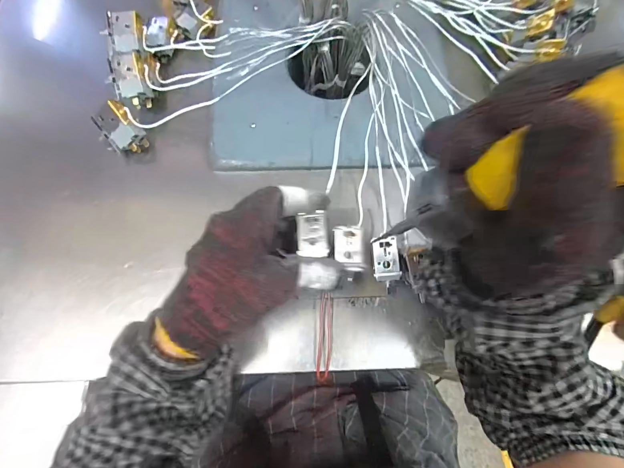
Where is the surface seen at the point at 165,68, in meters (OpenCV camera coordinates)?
(-0.203, -0.229, 0.439)

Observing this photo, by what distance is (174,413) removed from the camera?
0.244 meters

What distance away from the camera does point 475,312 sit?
0.192m

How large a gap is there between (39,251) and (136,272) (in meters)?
0.100

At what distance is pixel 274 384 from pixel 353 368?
0.269m

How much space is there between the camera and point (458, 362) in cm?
29.2

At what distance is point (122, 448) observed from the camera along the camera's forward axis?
0.220 m

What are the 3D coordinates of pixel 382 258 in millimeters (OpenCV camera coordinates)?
(63, 22, 282)

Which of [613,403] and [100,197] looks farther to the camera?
[100,197]

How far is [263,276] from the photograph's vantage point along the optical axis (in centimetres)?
22.7

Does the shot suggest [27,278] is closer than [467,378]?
No

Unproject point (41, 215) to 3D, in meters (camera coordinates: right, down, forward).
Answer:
(-0.304, -0.020, 0.356)

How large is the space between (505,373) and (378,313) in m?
0.122

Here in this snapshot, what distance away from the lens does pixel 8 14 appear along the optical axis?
487 mm

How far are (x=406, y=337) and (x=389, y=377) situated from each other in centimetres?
26.1

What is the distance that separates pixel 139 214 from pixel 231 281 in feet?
0.867

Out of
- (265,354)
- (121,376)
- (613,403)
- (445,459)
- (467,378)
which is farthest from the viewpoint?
(445,459)

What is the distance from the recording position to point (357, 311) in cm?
33.3

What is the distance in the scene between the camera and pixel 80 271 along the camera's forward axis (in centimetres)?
37.6

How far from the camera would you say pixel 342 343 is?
1.065 feet

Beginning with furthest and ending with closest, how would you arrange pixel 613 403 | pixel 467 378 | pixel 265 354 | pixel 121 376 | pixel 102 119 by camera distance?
1. pixel 102 119
2. pixel 265 354
3. pixel 467 378
4. pixel 613 403
5. pixel 121 376

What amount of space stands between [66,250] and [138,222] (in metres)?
0.081

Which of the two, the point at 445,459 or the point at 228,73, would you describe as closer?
the point at 228,73
